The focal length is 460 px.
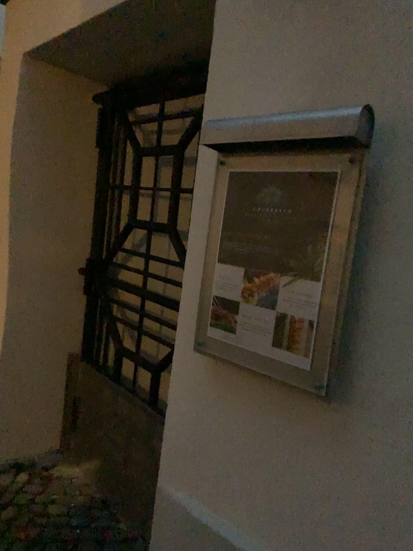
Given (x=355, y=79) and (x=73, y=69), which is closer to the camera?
(x=355, y=79)

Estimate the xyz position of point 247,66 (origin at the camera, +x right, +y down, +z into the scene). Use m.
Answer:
(0.10, -0.51, 1.14)

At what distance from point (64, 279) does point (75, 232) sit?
0.27 meters

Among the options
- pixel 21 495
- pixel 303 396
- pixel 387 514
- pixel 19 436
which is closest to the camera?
pixel 387 514

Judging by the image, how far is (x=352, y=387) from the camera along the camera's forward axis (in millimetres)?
949

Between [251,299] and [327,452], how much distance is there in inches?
14.5

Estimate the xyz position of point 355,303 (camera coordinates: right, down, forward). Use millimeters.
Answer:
(310, 71, 948)

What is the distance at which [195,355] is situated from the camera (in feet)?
4.05

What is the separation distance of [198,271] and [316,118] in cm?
50

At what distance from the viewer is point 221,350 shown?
1.13 m

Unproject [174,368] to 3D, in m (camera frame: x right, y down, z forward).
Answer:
(-0.09, 0.28, 1.30)

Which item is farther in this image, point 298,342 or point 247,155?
point 247,155

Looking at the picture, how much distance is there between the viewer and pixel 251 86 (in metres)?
1.13

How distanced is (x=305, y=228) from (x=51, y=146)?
5.92ft

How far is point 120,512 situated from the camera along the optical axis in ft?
6.82

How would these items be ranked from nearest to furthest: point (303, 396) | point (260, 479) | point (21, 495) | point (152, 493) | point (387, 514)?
1. point (387, 514)
2. point (303, 396)
3. point (260, 479)
4. point (152, 493)
5. point (21, 495)

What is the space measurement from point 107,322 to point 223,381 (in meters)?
1.43

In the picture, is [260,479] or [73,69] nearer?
[260,479]

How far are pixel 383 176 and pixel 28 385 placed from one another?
86.7 inches

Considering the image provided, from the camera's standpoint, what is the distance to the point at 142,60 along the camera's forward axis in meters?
2.05

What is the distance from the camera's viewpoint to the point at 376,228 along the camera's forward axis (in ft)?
3.01

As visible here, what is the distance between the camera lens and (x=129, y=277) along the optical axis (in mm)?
2354

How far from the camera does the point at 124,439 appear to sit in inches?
82.6
